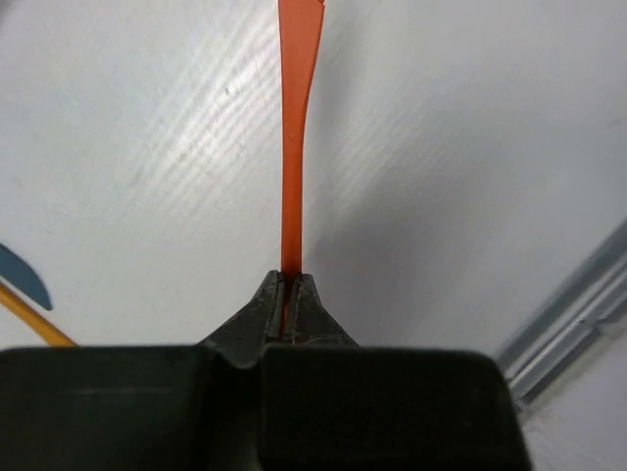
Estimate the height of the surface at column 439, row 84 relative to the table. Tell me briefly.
Relative to the table, the height of the surface at column 439, row 84 is 0.0 centimeters.
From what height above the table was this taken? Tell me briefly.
The lens's height over the table is 19.1 centimeters.
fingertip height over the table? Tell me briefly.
The fingertips are 5.0 centimeters off the table.
